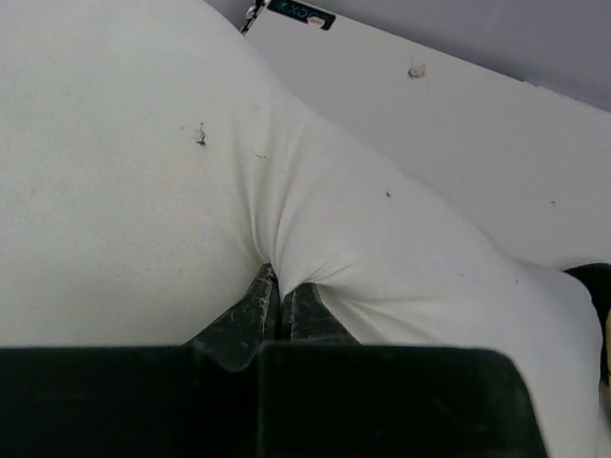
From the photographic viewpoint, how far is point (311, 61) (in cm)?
63.8

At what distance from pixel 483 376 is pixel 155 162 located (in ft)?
0.589

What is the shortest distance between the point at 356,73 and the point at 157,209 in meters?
0.515

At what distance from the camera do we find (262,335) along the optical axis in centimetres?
8.8

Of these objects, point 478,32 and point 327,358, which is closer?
point 327,358

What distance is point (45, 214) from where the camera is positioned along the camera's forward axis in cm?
18.8

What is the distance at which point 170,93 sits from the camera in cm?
18.9

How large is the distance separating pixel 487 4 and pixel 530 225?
293mm

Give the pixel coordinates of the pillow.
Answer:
[130,181]

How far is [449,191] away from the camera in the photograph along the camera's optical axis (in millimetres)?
565

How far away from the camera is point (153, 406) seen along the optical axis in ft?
0.111

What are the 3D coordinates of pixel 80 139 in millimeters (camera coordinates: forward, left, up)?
(192, 103, 41)

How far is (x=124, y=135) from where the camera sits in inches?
7.50

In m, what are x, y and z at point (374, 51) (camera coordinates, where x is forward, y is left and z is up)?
(0.642, -0.105, 0.271)

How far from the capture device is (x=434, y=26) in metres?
0.613

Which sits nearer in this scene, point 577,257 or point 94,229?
point 94,229

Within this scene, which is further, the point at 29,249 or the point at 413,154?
the point at 413,154
